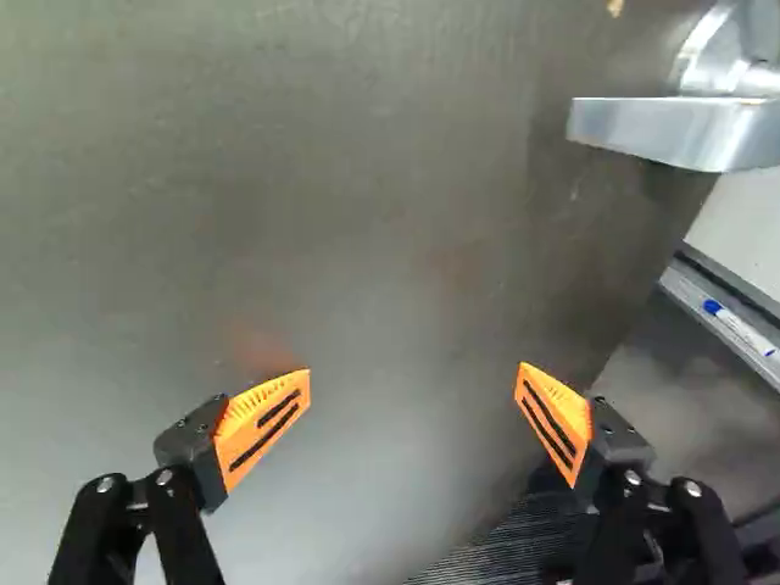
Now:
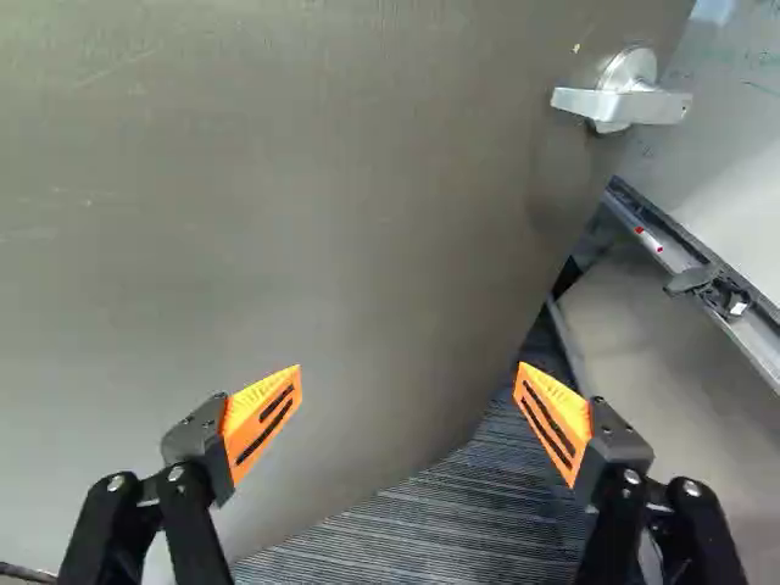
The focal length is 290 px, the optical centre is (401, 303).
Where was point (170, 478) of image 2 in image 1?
on the gripper
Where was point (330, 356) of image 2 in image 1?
hidden
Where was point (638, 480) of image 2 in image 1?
on the gripper
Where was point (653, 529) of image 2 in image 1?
on the gripper
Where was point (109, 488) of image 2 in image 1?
on the gripper
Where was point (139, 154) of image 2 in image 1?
out of view
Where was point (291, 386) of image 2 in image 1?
moved
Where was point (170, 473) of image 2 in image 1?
on the gripper
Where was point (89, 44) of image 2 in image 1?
out of view
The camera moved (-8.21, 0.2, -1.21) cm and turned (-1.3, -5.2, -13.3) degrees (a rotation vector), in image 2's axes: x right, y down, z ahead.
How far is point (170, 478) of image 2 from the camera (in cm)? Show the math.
Same point in image 1: it moves with the camera, so can't triangulate
Estimated depth ≈ 9.6 cm
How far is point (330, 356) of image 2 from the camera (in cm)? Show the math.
Same point in image 1: hidden, so can't triangulate
Estimated depth ≈ 38.9 cm
